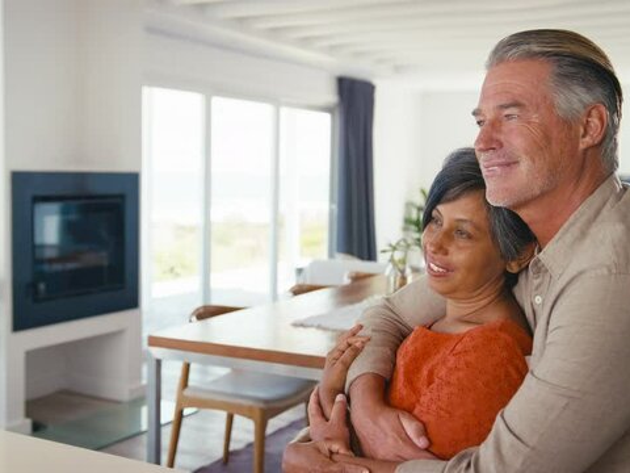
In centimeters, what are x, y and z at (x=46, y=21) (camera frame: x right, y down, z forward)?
(-150, -120, 466)

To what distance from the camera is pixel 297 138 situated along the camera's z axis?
27.1ft

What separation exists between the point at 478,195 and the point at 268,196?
248 inches

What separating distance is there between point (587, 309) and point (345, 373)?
2.09ft

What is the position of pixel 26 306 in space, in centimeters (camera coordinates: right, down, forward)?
(-151, 37, 437)

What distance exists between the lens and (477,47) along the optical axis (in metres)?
7.07

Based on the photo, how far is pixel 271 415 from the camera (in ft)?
10.5

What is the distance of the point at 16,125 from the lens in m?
4.43

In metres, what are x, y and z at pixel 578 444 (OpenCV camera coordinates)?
(0.36, 0.28, 1.14)

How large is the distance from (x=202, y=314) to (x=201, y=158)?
3.56 m

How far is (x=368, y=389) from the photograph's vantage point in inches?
60.1

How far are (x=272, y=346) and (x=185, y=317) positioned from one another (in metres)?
4.09

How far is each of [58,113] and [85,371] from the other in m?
1.62

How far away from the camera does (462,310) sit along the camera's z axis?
62.9 inches

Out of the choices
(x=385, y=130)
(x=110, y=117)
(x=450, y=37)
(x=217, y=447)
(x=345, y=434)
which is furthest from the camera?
(x=385, y=130)

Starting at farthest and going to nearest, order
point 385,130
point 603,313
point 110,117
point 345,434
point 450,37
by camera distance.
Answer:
point 385,130 > point 450,37 > point 110,117 > point 345,434 > point 603,313

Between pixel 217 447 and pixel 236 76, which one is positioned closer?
pixel 217 447

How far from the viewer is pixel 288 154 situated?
319 inches

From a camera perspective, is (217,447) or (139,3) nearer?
(217,447)

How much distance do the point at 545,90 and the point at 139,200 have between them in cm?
411

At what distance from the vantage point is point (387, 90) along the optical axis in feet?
32.1

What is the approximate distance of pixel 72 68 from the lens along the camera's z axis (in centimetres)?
494

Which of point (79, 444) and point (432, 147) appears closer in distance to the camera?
point (79, 444)
